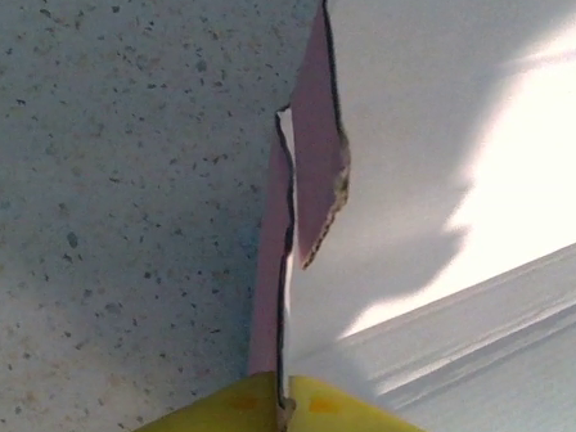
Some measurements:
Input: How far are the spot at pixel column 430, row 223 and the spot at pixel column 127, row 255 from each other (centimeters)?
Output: 10.8 centimeters.
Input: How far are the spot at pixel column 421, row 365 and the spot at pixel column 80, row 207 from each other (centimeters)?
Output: 15.2 centimeters.
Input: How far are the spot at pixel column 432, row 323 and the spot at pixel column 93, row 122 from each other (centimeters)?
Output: 16.2 centimeters.
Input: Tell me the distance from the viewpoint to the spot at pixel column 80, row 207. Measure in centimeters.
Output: 18.0 centimeters.
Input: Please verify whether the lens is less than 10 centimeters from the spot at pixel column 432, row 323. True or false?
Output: False.
